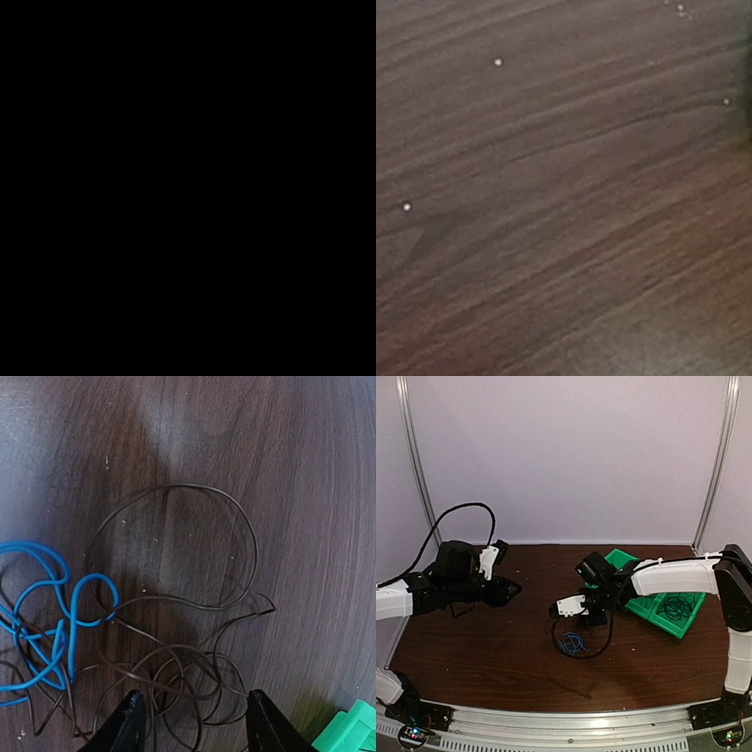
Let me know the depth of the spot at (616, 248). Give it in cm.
It's about 33 cm away.

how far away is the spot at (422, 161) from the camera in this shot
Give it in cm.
The camera is 37 cm from the spot at (422, 161).

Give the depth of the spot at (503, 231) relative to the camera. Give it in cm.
Close to 34 cm.

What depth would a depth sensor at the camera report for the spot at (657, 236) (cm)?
Maybe 33 cm.

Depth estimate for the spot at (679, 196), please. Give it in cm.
Depth: 35 cm.

